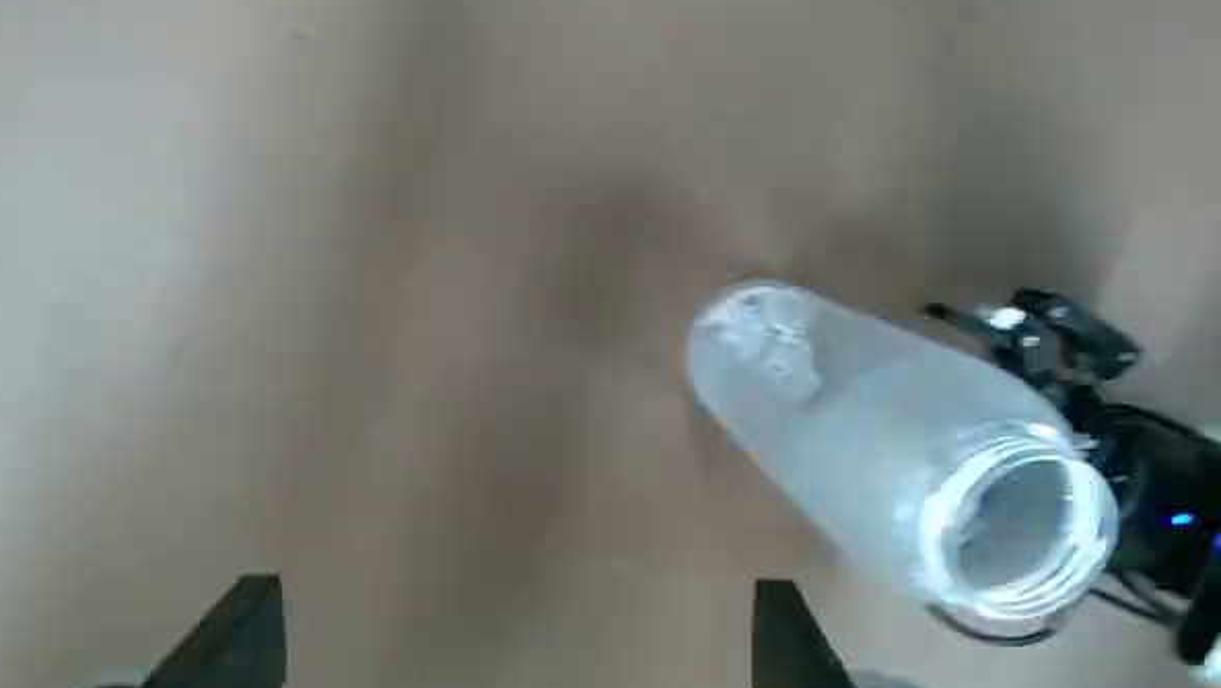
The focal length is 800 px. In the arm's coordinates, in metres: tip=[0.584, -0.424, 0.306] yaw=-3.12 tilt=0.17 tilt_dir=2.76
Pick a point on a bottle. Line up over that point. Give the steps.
Bottle: at (944, 474)
Where the gripper would land: (475, 319)
Error right in the picture ≈ 0.141 m
Error up in the picture ≈ -0.014 m
Picture right, in the arm's axes = (cos(yaw), sin(yaw)) = (cos(-3.12), sin(-3.12)) = (-1.000, -0.022)
Picture up, in the arm's axes = (-sin(yaw), cos(yaw)) = (0.022, -1.000)
Move = error right × picture right + error up × picture up = 0.141 × (-1.000, -0.022) + (-0.014) × (0.022, -1.000) = (-0.141, 0.011) m
Target = tip + move = (0.584, -0.424) + (-0.141, 0.011) = (0.443, -0.413) m
Distance to move = √((-0.141)² + 0.011²) = 0.141 m
Already lined up (within 0.02 m)? 0.141 ≥ 0.02, so no
